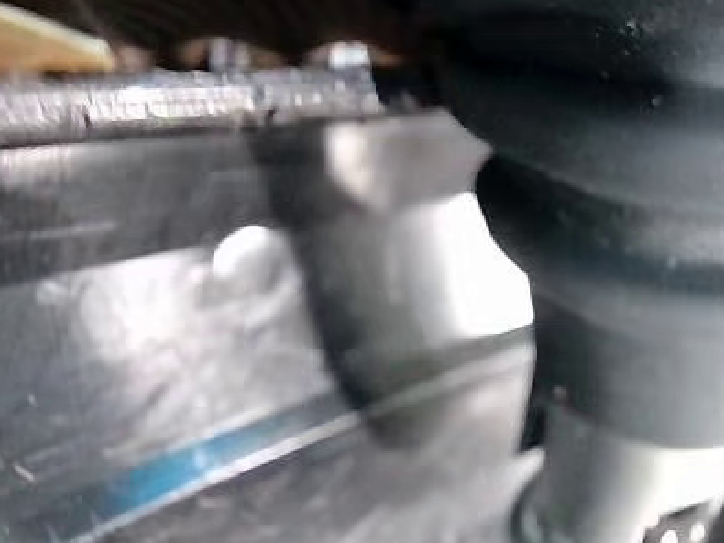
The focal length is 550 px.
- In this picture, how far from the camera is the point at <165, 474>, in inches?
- 4.1 inches.
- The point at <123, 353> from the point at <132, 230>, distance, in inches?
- 0.9 inches.
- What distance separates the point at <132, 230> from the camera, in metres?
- 0.091 metres.
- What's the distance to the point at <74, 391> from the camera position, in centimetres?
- 9.2 centimetres.
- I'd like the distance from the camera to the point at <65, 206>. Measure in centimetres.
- 8.6 centimetres.
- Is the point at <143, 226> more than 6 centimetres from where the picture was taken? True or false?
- True.
